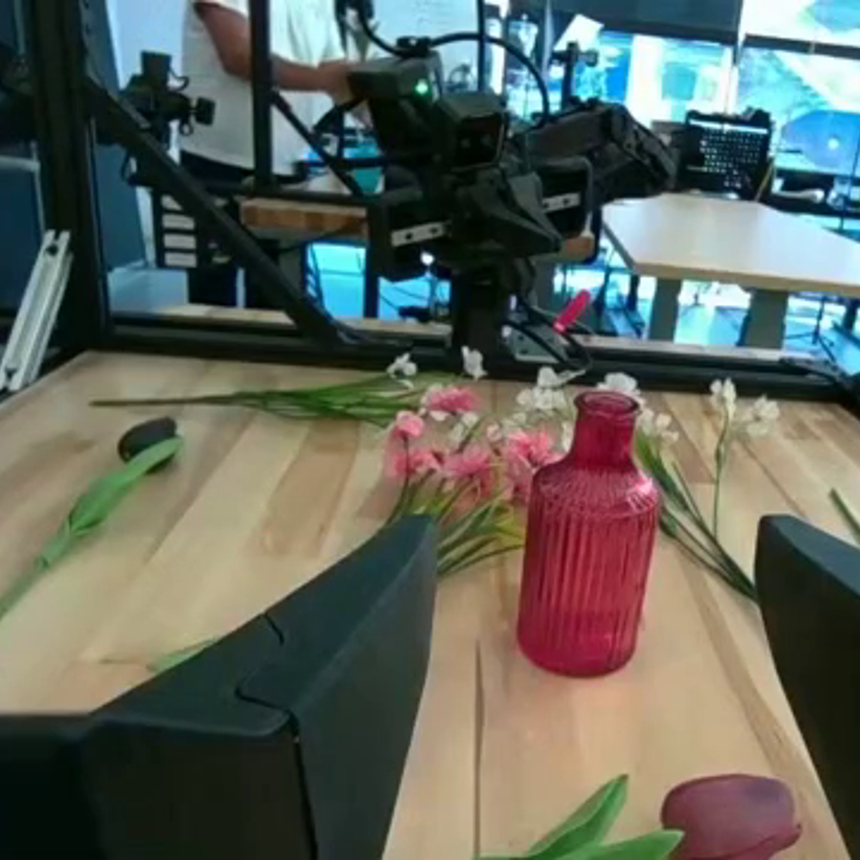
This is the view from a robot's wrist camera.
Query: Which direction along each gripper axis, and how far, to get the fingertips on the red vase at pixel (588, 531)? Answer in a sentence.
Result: The TCP reaches the red vase at pixel (588, 531) after a tool-frame translation of 9 mm right, 105 mm down and 201 mm forward.
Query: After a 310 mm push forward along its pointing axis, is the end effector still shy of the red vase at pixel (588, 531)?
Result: no
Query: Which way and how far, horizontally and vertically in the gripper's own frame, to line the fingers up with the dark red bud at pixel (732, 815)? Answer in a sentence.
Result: Move the gripper 53 mm right and 159 mm down.
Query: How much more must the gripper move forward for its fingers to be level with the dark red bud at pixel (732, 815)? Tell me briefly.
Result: 101 mm forward.
